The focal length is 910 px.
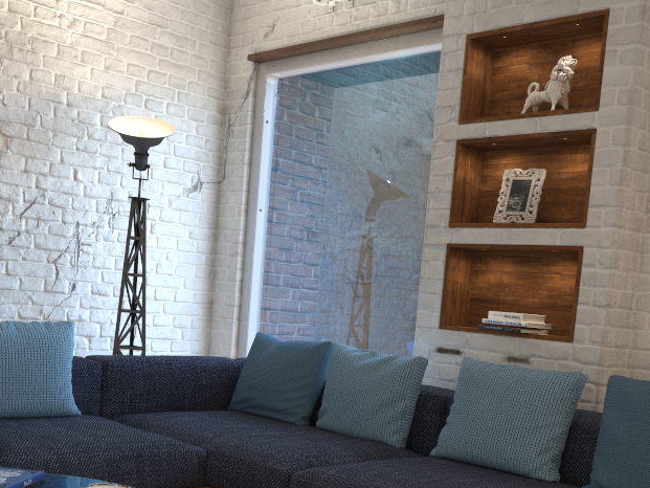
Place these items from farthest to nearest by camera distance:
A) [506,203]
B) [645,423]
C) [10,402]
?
[506,203]
[10,402]
[645,423]

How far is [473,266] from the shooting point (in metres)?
4.10

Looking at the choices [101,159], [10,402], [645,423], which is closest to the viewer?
[645,423]

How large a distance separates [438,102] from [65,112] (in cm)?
199

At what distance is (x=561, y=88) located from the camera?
3.73 metres

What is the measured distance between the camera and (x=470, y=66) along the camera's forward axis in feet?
13.3

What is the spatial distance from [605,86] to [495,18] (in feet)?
2.12

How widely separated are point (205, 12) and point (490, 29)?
2109 mm

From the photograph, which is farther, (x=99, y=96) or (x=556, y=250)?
(x=99, y=96)

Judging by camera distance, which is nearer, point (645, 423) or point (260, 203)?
point (645, 423)

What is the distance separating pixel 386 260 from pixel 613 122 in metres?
1.49

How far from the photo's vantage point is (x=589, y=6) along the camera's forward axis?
3.62 meters

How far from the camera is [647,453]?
2.72 metres

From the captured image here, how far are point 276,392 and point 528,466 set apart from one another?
1.39m

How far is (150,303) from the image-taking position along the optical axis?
17.2 ft

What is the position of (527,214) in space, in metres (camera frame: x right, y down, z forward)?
(0.83, -0.12, 3.80)

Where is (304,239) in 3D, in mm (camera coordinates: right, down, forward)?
(-114, -19, 5120)

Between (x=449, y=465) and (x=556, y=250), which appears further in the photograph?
(x=556, y=250)

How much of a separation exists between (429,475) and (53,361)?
5.27ft

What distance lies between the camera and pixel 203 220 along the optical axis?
5508 millimetres

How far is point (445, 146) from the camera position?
4.07 meters

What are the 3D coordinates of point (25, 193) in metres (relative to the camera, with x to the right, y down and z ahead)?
(-1.50, -0.24, 4.78)

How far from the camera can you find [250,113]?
544cm
